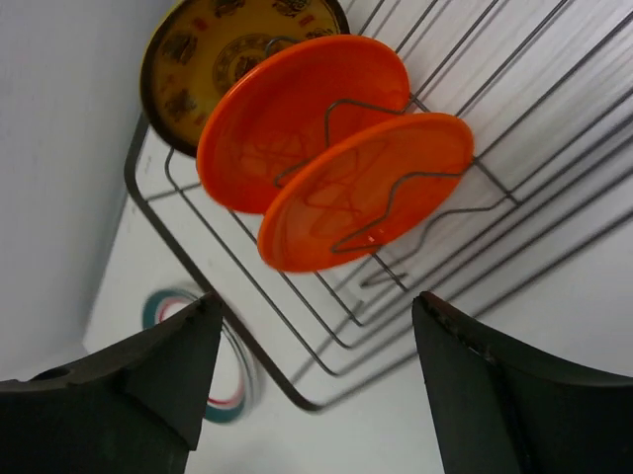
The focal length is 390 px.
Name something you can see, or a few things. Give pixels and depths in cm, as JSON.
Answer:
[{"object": "yellow-brown patterned plate", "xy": [213, 50], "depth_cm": 24.4}, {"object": "white plate", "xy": [232, 386], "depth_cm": 50.4}, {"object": "dish rack", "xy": [336, 331], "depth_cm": 39.1}]

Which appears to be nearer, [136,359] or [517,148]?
[136,359]

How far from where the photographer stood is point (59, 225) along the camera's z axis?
0.534m

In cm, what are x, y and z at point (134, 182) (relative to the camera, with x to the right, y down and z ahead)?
(-24.6, -7.6, 50.9)

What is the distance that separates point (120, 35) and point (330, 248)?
0.334m

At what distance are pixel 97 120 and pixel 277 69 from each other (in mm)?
354

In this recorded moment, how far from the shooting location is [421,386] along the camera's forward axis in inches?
13.96

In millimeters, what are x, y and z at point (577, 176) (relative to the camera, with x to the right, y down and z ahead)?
(161, -40, 242)

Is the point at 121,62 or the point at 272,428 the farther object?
the point at 272,428

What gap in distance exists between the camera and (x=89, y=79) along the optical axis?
412 mm

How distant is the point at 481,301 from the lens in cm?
30.1

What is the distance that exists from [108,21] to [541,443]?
47.6 centimetres

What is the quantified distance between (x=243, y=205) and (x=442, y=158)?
13.6cm

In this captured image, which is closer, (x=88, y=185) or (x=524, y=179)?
(x=524, y=179)

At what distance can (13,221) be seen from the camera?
0.478 meters

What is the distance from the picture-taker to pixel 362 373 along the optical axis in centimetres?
39.0

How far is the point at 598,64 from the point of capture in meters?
0.221

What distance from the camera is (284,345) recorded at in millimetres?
440
